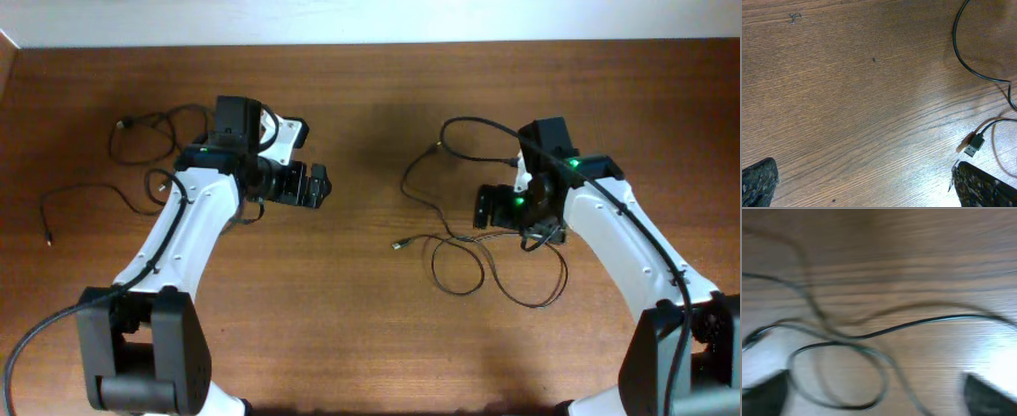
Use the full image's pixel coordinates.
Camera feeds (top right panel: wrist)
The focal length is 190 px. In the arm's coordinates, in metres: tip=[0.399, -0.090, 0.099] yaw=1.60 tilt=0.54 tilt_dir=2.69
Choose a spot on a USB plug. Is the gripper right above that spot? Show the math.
USB plug: pixel (974, 144)
Spot straight below the gripper: (842, 137)
Error right in the picture ~ 0.171 m
Error up in the picture ~ -0.015 m
Picture right, in the arm's axes = (cos(yaw), sin(yaw)) = (cos(1.60), sin(1.60)) = (-0.029, 1.000)
Picture up, in the arm's axes = (-sin(yaw), cos(yaw)) = (-1.000, -0.029)
Move = error right * picture right + error up * picture up = 0.171 * (-0.029, 1.000) + (-0.015) * (-1.000, -0.029) = (0.010, 0.171) m
Target = tip + move = (0.399, -0.090) + (0.010, 0.171) = (0.409, 0.081) m
Length of the move = sqrt(0.010**2 + 0.171**2) = 0.171 m
Lined up (within 0.02 m)? 0.171 >= 0.02, so no
